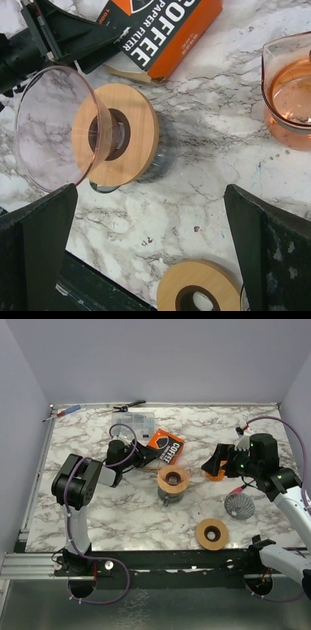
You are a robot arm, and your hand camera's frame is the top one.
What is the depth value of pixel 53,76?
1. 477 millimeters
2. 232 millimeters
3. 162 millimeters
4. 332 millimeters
2
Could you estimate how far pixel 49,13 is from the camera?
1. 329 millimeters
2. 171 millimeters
1
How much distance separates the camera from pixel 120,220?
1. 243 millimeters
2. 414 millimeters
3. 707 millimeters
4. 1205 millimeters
2
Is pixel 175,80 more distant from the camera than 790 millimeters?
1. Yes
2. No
2
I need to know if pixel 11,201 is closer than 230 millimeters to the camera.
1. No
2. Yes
1
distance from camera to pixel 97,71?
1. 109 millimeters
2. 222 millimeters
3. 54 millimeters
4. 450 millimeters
4
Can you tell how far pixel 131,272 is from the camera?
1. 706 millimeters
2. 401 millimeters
2
